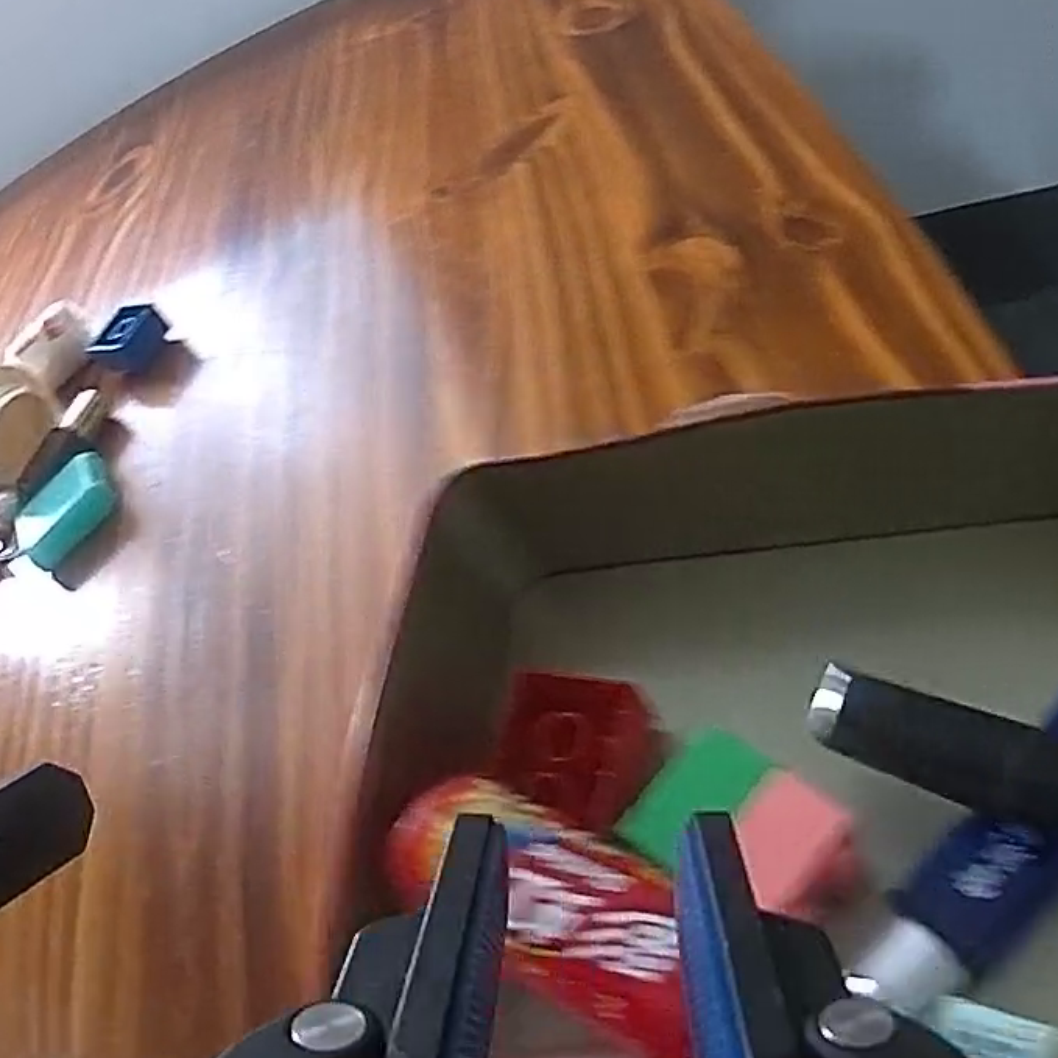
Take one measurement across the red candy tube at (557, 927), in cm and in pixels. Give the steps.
True span ≈ 3.2 cm
Endpoints: (523, 983), (611, 843)
Span in the image = √((611 − 523)² + (983 − 843)²) = 165 px
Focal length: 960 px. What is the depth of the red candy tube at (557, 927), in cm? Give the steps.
Depth = focal length × true span / span in the image = 960 × 3.2 / 165 = 18.6 cm
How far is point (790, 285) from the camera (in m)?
0.321
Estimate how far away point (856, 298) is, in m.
0.308
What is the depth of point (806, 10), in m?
0.852
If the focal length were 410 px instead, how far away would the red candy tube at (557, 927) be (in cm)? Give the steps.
Depth = focal length × true span / span in the image = 410 × 3.2 / 165 = 8.0 cm
